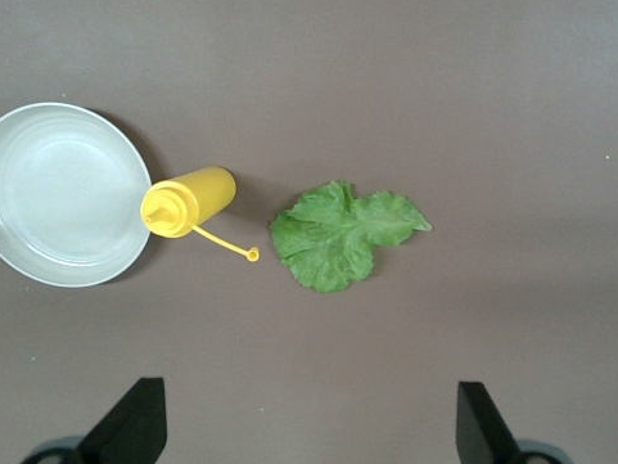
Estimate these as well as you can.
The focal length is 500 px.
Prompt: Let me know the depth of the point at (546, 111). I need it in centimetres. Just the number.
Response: 49.2

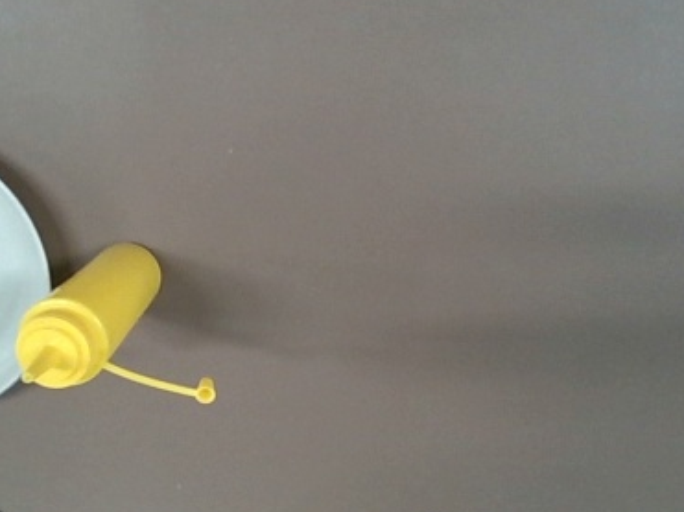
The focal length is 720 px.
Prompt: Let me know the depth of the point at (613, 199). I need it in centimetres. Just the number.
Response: 47.6

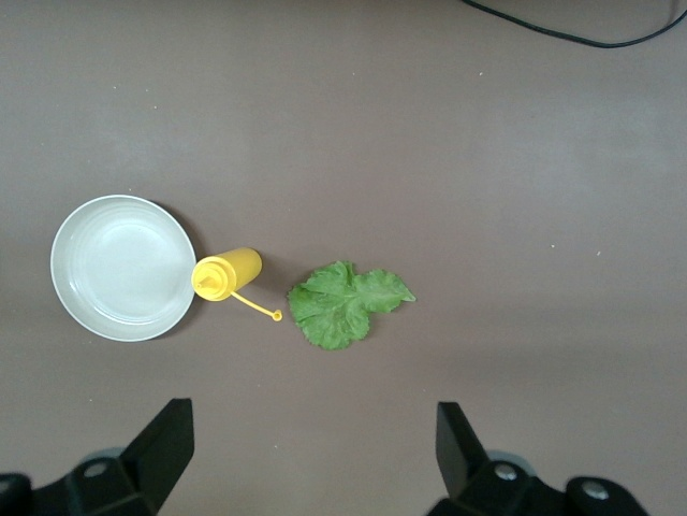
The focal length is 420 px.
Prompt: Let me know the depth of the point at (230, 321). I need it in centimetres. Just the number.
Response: 58.4

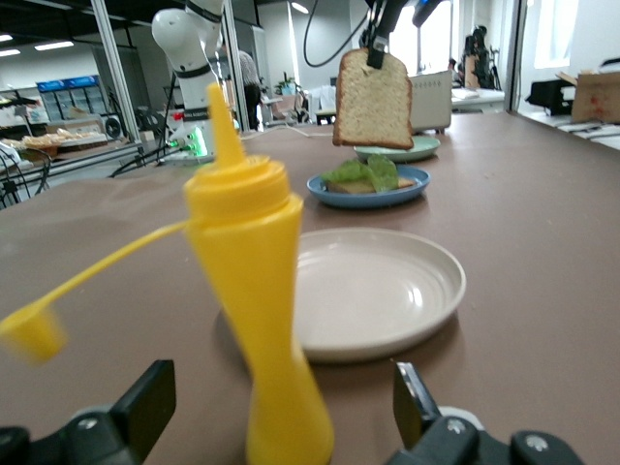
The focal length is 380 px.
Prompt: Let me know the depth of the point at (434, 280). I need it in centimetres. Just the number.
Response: 32.0

